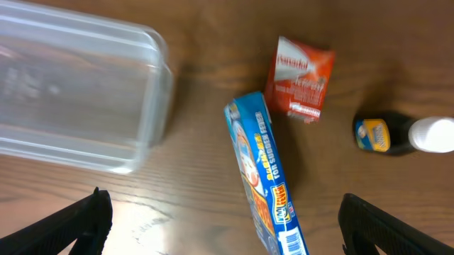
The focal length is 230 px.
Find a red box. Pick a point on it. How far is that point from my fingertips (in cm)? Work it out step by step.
Where the fingertips would meet: at (224, 210), depth ~ 9.5 cm
Red box: at (301, 78), depth ~ 26.7 cm
Forward = object depth - fingertip depth = 26.7 - 9.5 = 17.2 cm
Right of the fingertips ~ 9.0 cm
Down from the fingertips ~ -9.1 cm
Distance = sqrt(forward**2 + right**2 + down**2) = sqrt(17.2**2 + 9.0**2 + (-9.1)**2) = 21.4 cm
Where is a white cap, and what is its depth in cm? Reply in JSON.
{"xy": [433, 134], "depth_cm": 19.4}
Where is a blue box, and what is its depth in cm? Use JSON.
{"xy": [264, 176], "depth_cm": 19.8}
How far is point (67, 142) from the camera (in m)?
0.30
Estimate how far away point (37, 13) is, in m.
0.20
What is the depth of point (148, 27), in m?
0.30
